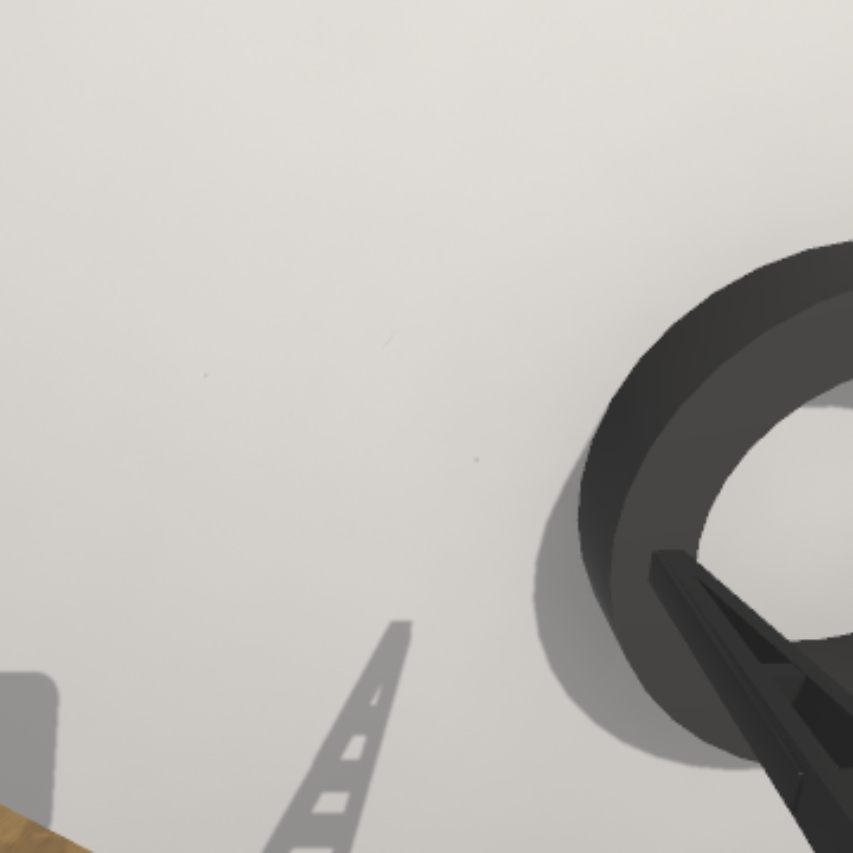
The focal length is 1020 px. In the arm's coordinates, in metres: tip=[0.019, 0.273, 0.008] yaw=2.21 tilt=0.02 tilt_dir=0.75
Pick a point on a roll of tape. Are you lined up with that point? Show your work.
Roll of tape: pixel (787, 358)
Where the gripper would land: (294, 373)
Error right in the picture ~ 0.086 m
Error up in the picture ~ 0.012 m
Picture right, in the arm's axes = (cos(yaw), sin(yaw)) = (cos(2.21), sin(2.21)) = (-0.597, 0.803)
Picture up, in the arm's axes = (-sin(yaw), cos(yaw)) = (-0.803, -0.597)
Move = error right * picture right + error up * picture up = 0.086 * (-0.597, 0.803) + 0.012 * (-0.803, -0.597) = (-0.061, 0.062) m
Target = tip + move = (0.019, 0.273) + (-0.061, 0.062) = (-0.042, 0.335) m
Distance to move = sqrt((-0.061)**2 + 0.062**2) = 0.087 m
Lined up (within 0.02 m)? 0.087 >= 0.02, so no
